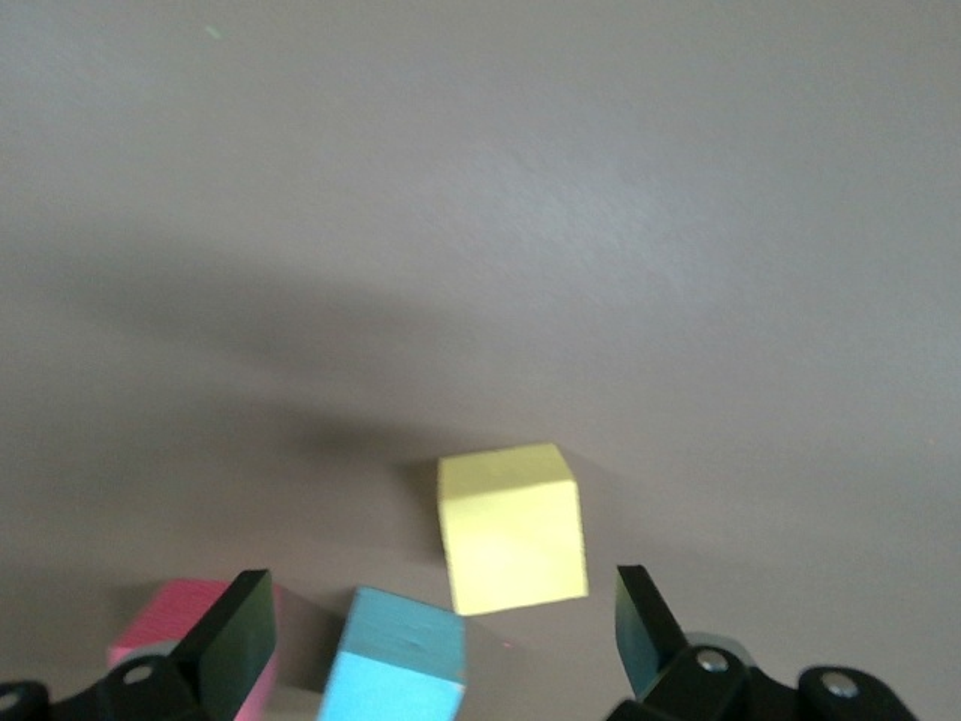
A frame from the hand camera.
Suppose a pointer is wrongly resting on the matte yellow cube @ [508, 503] instead of the pink block @ [185, 600]. To fix it, should it slide left or right in the picture?
Left.
Say the pink block @ [185, 600] is blown leftward. Does it drift toward the edge or the middle of the image?
The edge.
